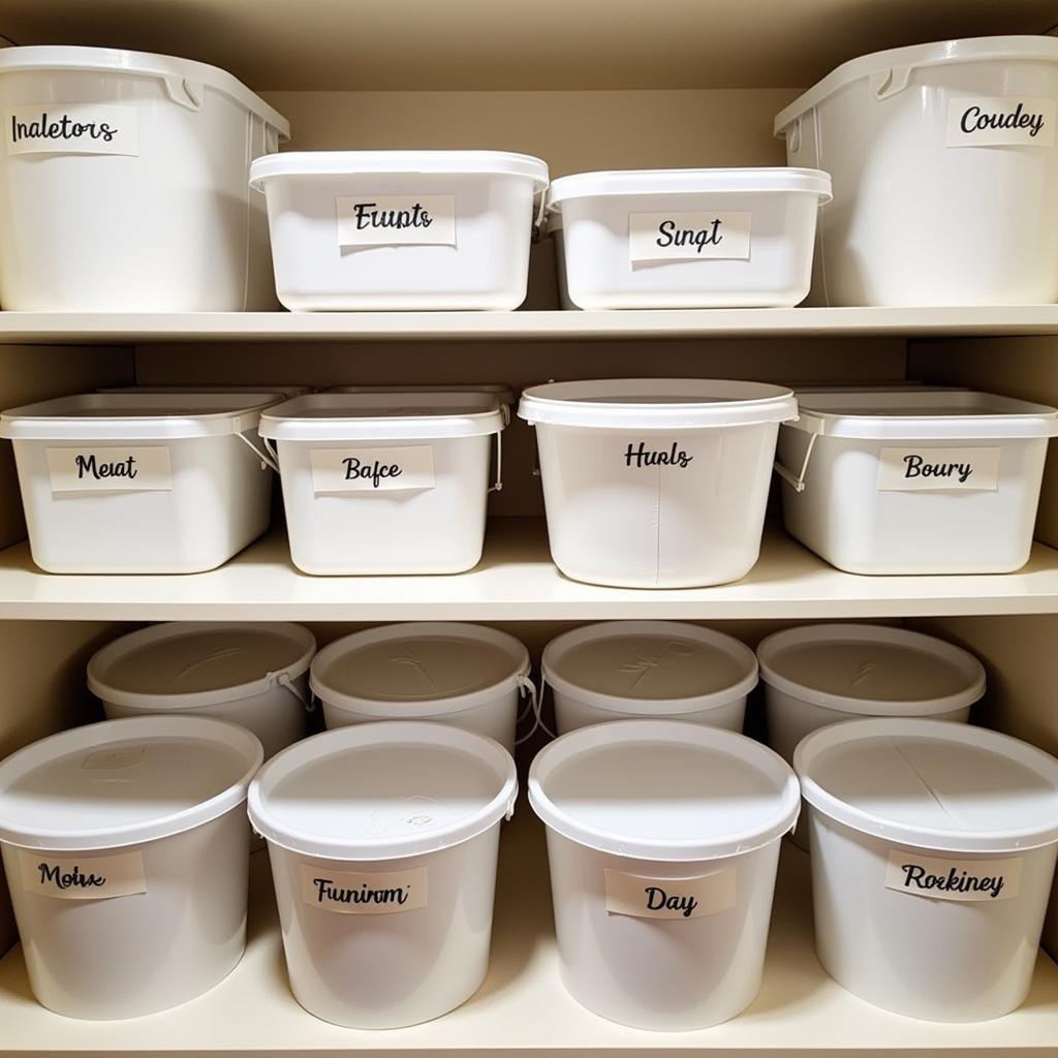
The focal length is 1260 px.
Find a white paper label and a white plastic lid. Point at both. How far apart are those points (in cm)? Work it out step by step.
White paper label: pixel (954, 877), depth ≈ 97.8 cm
White plastic lid: pixel (398, 163), depth ≈ 95.8 cm
Gap in the image plane ≈ 69.7 cm
Depth gap = 97.8 − 95.8 = 2.0 cm
Distance = √(gap in the image plane² + depth gap²) = √(69.7² + 2.0²) = 69.7 cm
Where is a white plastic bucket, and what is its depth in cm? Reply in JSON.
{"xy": [385, 866], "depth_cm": 96.6}
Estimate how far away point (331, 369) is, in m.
1.315
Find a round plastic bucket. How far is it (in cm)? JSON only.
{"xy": [662, 867], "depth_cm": 96.8}
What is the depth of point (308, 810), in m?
1.044
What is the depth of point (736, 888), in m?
0.980
